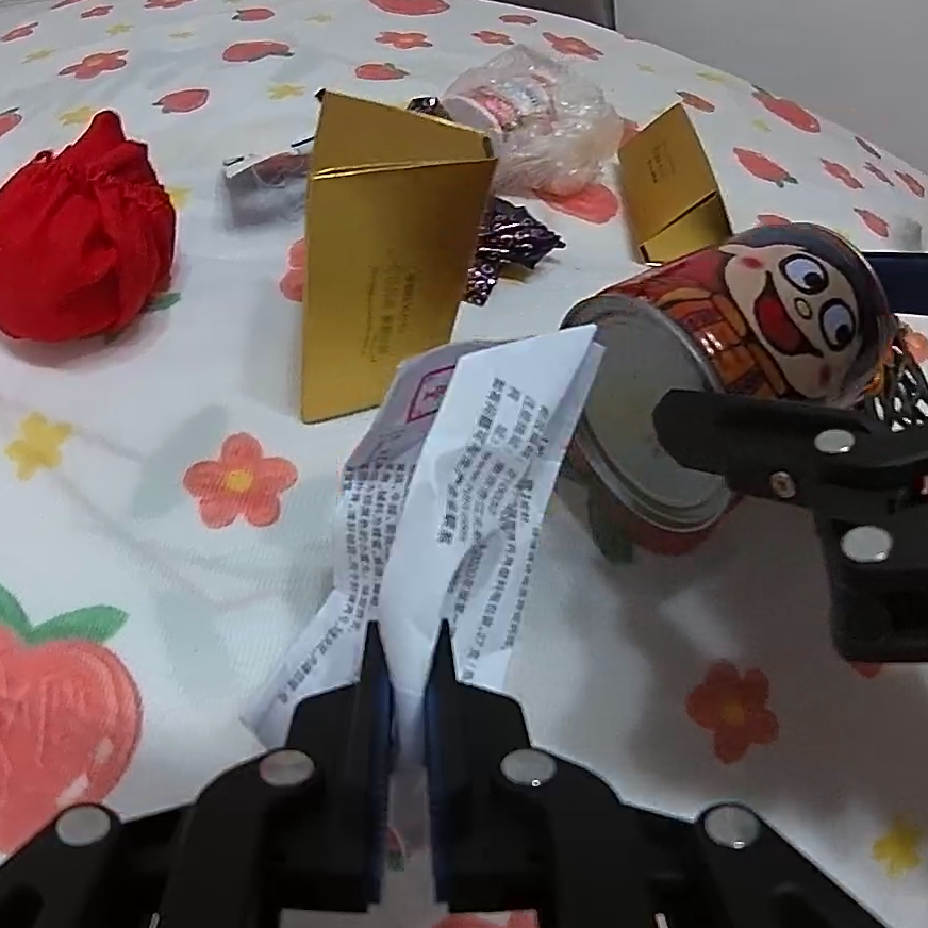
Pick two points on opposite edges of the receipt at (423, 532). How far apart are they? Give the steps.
Actual size ≈ 4.0 cm
Endpoints: (337, 499), (529, 573)
Apparent size = √((529 - 337)² + (573 - 499)²) = 206 px
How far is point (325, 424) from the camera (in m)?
0.219
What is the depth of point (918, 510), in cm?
7.6
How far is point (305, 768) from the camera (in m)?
0.076
